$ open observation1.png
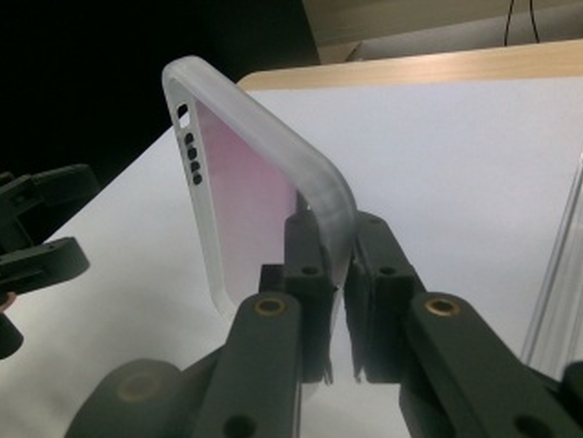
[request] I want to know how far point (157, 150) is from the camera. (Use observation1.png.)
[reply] 23.0 inches
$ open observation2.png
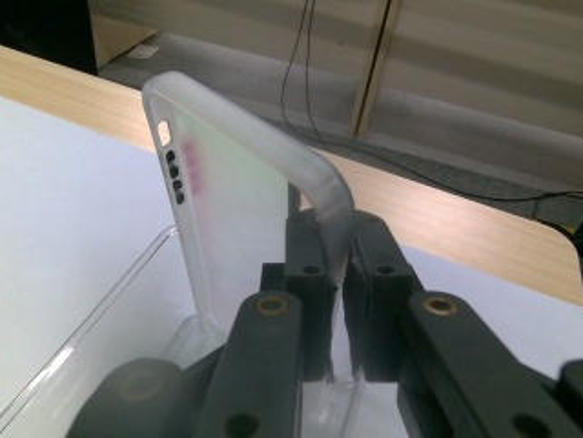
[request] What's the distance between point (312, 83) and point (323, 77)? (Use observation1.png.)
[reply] 0.7 inches
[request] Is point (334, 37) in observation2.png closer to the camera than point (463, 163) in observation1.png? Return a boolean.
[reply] False
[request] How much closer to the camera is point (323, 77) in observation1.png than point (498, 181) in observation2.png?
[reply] 37.4 inches
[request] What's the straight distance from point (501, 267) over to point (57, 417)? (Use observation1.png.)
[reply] 13.3 inches
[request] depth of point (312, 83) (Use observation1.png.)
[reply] 22.9 inches
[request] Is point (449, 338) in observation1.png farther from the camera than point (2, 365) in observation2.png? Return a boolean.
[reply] False
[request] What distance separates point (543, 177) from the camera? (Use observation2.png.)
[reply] 58.8 inches
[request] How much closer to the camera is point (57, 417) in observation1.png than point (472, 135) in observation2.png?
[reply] 50.2 inches
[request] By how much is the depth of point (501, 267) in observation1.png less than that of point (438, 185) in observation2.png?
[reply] 48.6 inches
